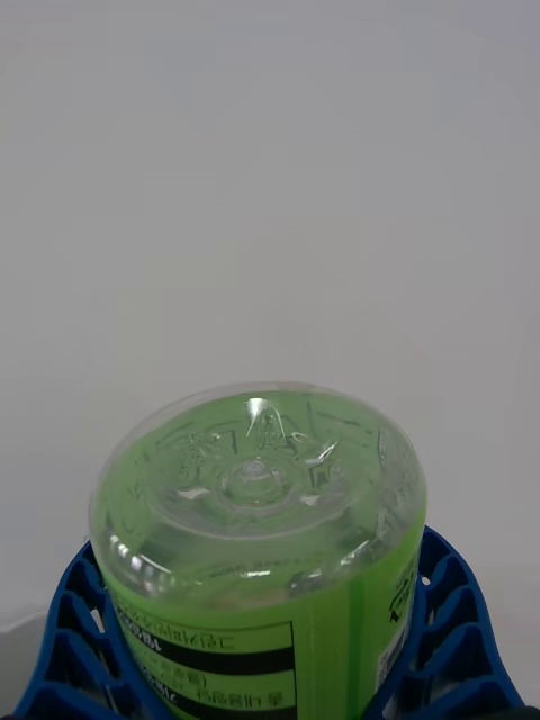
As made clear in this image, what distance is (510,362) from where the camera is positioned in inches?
12.35

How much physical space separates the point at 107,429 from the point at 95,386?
3.6cm

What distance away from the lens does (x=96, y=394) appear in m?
0.32

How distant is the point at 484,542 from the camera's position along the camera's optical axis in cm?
38.1

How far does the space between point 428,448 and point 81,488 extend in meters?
0.28

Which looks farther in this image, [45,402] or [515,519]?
[515,519]

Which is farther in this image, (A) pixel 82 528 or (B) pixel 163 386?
(A) pixel 82 528

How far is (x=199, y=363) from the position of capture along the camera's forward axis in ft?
1.03

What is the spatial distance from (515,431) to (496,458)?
2.6 centimetres

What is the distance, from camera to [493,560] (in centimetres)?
39.0

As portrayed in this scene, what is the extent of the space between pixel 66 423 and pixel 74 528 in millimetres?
105

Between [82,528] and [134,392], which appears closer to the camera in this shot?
[134,392]

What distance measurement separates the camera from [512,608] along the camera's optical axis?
410 millimetres

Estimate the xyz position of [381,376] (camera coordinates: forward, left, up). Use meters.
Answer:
(0.317, -0.083, -0.009)

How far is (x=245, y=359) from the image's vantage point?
12.42 inches

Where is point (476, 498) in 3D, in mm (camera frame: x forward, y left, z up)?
(361, -174, -112)

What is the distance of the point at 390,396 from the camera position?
12.69 inches

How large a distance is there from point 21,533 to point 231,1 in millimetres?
425

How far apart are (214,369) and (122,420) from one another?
0.265 ft

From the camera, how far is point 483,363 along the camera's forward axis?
1.032 ft

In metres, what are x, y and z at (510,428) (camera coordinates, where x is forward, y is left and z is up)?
(0.333, -0.186, -0.049)
